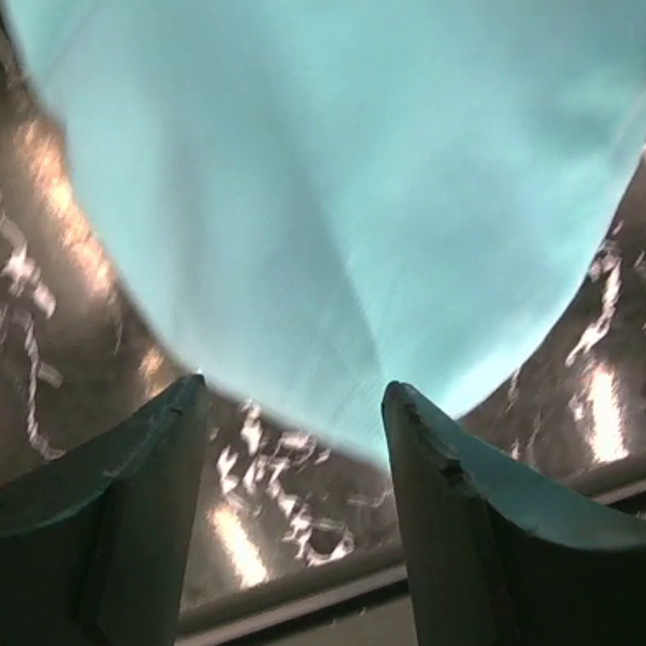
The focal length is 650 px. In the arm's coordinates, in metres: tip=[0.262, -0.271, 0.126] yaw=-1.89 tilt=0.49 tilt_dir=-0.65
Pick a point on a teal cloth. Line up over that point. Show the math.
Teal cloth: pixel (358, 126)
Where the gripper would land: (250, 245)
Gap right in the image ≈ 0.030 m
Gap up in the image ≈ 0.051 m
Image right, in the arm's axes = (cos(yaw), sin(yaw)) = (cos(-1.89), sin(-1.89)) = (-0.314, -0.949)
Image up, in the arm's axes = (-sin(yaw), cos(yaw)) = (0.949, -0.314)
Move = gap right × image right + gap up × image up = 0.030 × (-0.314, -0.949) + 0.051 × (0.949, -0.314) = (0.039, -0.044) m
Goal = tip + move = (0.262, -0.271) + (0.039, -0.044) = (0.301, -0.315) m
Distance to move = √(0.039² + (-0.044)²) = 0.059 m
Lined up already (within 0.02 m)? 0.059 ≥ 0.02, so no
